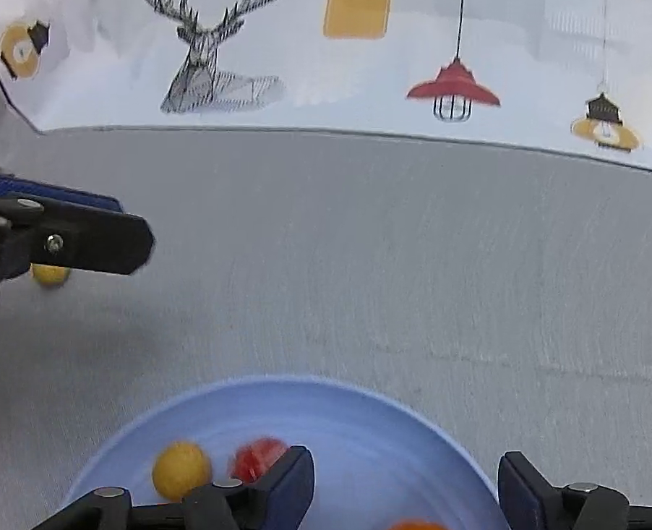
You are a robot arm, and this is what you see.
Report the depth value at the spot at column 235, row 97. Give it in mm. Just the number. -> 489
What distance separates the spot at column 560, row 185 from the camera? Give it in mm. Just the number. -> 374
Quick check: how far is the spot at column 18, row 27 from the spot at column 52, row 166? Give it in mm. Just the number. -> 172
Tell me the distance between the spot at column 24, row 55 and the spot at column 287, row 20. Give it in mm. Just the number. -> 276
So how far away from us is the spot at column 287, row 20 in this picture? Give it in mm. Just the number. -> 500
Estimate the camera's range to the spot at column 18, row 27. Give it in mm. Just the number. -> 458
